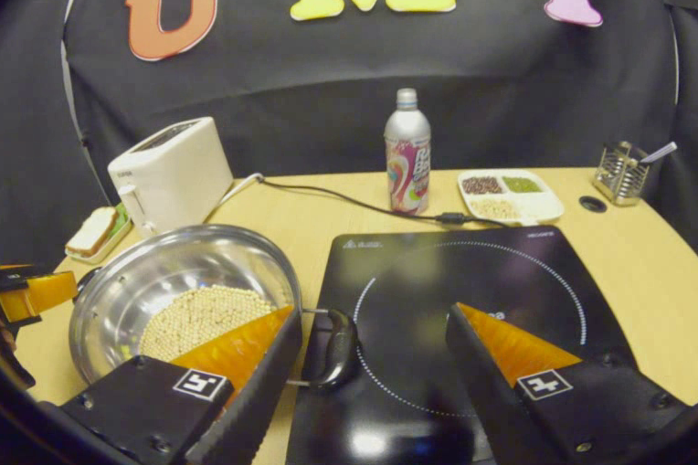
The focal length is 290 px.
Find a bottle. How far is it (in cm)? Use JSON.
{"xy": [407, 154], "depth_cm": 39.6}
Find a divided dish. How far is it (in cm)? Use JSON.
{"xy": [511, 195], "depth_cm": 44.9}
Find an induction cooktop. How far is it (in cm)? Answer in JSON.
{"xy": [418, 339], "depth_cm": 20.6}
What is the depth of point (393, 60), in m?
0.565
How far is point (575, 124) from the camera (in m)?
0.596
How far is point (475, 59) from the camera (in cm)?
54.6
